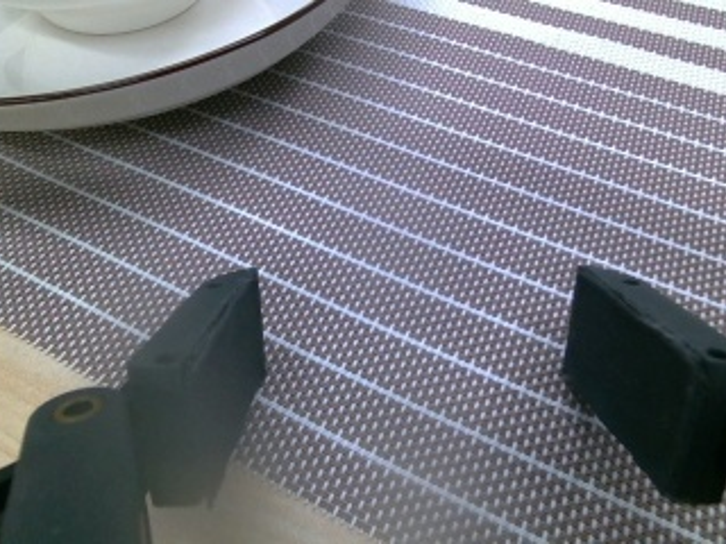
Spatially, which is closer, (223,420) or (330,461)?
(223,420)

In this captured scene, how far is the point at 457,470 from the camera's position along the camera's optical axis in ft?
0.31

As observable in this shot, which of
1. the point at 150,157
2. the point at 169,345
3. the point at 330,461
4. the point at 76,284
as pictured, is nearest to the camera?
the point at 169,345

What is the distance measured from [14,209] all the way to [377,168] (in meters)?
0.10

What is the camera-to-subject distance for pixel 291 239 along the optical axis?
0.408 feet

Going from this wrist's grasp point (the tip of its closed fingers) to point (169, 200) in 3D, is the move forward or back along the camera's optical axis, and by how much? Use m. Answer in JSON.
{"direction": "forward", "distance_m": 0.019}

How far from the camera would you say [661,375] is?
68 millimetres

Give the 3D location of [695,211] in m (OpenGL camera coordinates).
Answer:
(0.086, 0.016, -0.125)

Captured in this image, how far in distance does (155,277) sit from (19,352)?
0.03 metres

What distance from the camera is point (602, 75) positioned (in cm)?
15.2

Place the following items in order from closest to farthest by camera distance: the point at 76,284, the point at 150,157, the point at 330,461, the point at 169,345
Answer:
the point at 169,345
the point at 330,461
the point at 76,284
the point at 150,157

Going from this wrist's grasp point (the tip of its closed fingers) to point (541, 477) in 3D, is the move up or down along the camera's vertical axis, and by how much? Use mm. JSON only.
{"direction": "down", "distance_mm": 34}

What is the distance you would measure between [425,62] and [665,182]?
0.262 feet

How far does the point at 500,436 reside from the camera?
99 mm

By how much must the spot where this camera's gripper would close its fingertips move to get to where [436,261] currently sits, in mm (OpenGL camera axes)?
(7, 9, -7)

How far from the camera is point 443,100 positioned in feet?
0.48

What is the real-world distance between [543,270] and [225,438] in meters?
0.08

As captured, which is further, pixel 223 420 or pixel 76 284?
pixel 76 284

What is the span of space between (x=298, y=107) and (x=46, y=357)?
3.66 inches

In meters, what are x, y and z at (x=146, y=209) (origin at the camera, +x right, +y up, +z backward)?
(-0.057, 0.016, -0.130)

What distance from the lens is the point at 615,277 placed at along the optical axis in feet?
0.28

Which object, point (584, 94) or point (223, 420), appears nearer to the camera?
point (223, 420)

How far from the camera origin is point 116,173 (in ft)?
0.45

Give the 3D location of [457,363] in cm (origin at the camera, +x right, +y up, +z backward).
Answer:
(2.0, -2.0, -10.7)

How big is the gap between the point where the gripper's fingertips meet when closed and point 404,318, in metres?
0.005

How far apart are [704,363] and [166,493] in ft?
0.23

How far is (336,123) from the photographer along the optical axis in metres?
0.14
